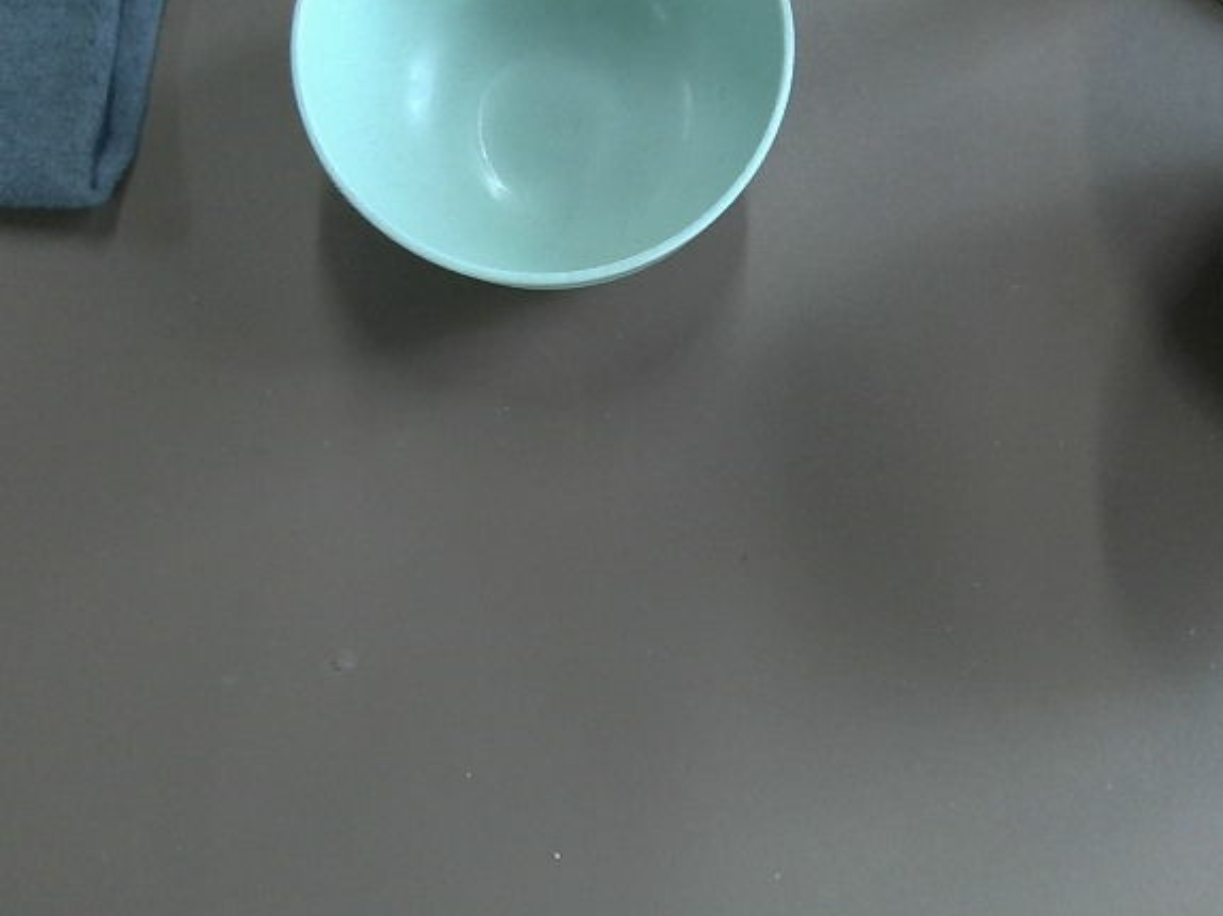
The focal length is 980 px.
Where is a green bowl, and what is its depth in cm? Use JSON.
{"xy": [542, 94], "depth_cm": 31.2}
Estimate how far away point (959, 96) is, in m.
0.32
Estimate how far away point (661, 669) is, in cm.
29.9
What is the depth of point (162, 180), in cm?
31.4
